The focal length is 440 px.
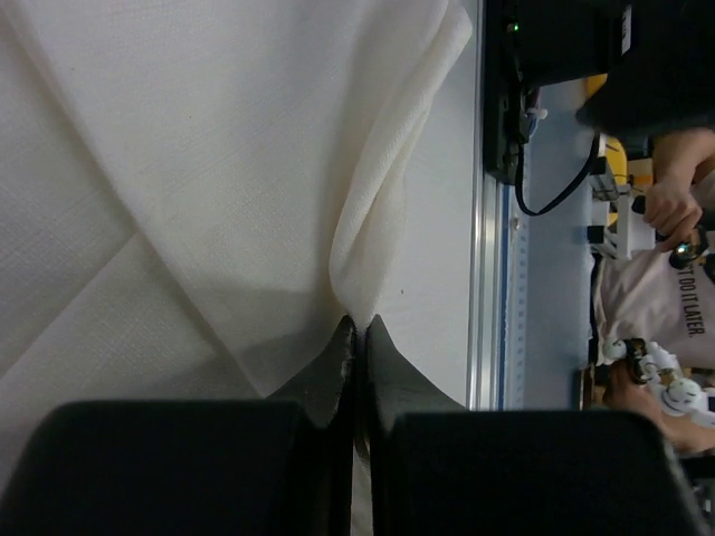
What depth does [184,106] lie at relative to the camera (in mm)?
113

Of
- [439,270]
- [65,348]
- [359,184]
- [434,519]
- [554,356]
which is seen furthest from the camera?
[554,356]

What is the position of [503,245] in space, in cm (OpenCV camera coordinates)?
(10.9, -1.9, 34.1)

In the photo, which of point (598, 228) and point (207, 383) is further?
point (598, 228)

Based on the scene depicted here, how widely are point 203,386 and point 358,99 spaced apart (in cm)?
11.8

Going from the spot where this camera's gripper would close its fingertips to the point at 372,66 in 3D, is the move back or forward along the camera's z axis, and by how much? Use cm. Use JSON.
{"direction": "forward", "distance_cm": 2.3}

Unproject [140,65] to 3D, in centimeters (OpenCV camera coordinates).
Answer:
(-5.3, -4.9, 10.3)

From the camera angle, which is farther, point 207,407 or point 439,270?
point 439,270

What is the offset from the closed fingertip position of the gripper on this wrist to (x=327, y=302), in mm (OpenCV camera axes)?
(-12, -6, 16)

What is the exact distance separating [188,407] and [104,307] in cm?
7.7

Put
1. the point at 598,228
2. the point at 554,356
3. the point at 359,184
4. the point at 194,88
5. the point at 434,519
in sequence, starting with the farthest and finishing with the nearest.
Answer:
the point at 598,228 → the point at 554,356 → the point at 359,184 → the point at 194,88 → the point at 434,519

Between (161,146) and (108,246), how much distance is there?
2.8cm

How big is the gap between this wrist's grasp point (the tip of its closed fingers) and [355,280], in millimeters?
15

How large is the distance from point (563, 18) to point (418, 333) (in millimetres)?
233

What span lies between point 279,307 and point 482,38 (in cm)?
25.5

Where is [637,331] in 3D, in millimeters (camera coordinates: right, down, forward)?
(606, 136, 961)

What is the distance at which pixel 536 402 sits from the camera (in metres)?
0.439

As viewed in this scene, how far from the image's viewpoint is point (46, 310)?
0.088 metres

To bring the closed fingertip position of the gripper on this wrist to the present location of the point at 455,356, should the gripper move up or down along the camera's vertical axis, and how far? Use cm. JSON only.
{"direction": "down", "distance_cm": 3.5}

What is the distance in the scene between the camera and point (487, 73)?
1.001 ft

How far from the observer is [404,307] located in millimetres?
217

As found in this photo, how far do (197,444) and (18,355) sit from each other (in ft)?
0.247

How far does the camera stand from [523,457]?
0.032 metres

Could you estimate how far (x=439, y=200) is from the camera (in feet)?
0.814

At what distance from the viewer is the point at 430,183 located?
0.238 metres

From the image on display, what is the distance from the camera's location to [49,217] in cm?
8.8

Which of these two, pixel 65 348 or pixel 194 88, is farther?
pixel 194 88
